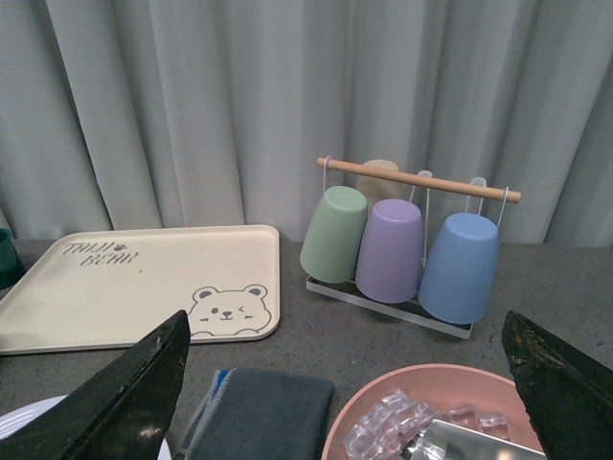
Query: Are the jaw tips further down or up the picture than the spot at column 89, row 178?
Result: down
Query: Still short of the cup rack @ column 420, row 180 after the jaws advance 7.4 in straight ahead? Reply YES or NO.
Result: YES
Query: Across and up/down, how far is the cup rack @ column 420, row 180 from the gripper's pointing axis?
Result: 13.5 cm to the right, 11.2 cm down
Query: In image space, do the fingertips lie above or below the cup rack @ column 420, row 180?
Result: below
